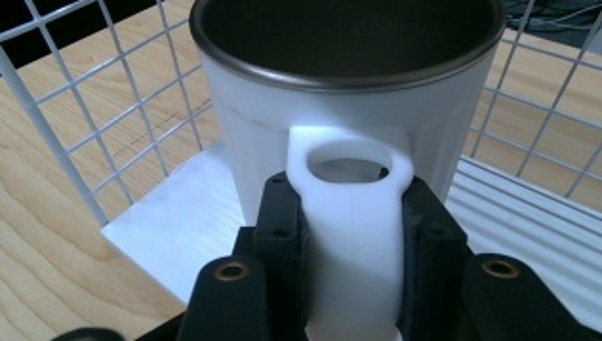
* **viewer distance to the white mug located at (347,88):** 7 cm
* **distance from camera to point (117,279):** 20 cm
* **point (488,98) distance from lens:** 29 cm
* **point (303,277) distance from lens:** 7 cm
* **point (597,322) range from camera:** 17 cm
